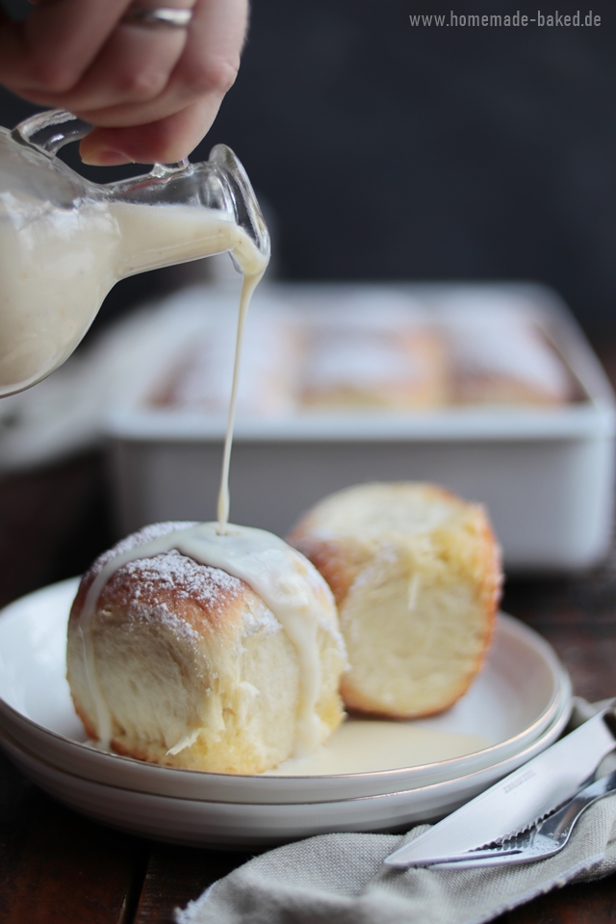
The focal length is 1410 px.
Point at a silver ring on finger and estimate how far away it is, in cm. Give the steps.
Pixel: (159, 16)
Endpoints: (123, 15), (192, 17)
Span in the image = √((192 - 123)² + (17 - 15)²) = 69 px
Real span ≈ 1.8 cm
Depth = focal length × real span / span in the image = 1410 × 1.8 / 69 = 36.8 cm
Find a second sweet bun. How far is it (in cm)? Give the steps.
Pixel: (406, 592)
Endpoints: (383, 484), (431, 713)
Span in the image = √((431 - 383)² + (713 - 484)²) = 234 px
Real span ≈ 8.0 cm
Depth = focal length × real span / span in the image = 1410 × 8.0 / 234 = 48.2 cm
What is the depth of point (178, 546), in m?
0.443
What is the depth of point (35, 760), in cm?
41.6
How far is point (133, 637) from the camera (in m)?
0.423
